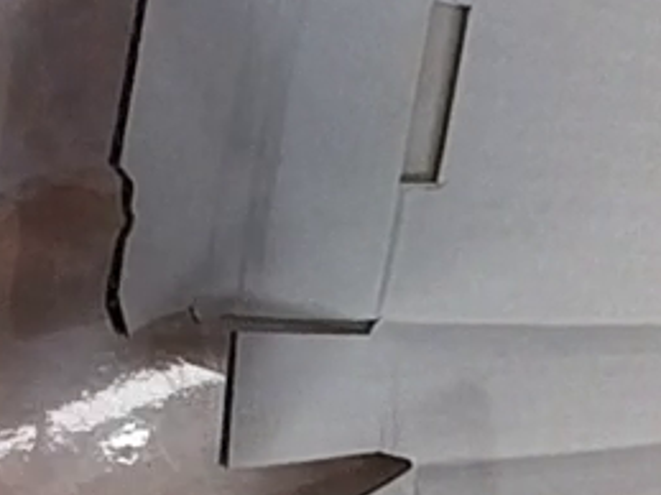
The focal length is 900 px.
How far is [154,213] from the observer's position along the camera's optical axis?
12.3 centimetres

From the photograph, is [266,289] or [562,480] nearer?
[266,289]

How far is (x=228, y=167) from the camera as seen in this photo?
0.13 meters

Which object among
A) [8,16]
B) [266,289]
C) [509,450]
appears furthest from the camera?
[509,450]

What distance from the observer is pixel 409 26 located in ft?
0.45

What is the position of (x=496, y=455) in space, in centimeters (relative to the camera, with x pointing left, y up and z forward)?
(-2.9, -3.8, 16.0)

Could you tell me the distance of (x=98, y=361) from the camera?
0.14 metres

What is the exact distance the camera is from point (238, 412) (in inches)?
5.56

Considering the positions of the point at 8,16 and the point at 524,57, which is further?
the point at 524,57

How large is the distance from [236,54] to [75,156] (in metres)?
0.03

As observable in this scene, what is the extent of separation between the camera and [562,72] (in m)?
0.15

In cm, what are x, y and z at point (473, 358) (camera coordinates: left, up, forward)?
(-2.5, -2.0, 15.6)

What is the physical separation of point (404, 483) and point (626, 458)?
4.9 centimetres

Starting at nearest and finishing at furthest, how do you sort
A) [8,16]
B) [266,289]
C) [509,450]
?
[8,16], [266,289], [509,450]

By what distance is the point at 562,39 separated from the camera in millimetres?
145

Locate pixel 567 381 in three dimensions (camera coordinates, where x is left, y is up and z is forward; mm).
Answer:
(-44, -26, 164)

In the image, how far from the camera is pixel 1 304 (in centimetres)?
13.1

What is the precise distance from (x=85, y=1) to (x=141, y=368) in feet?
0.19

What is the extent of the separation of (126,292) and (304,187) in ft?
0.10

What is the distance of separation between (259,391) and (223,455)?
1.3 cm

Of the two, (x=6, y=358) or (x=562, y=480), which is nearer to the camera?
(x=6, y=358)

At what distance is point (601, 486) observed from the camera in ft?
0.55
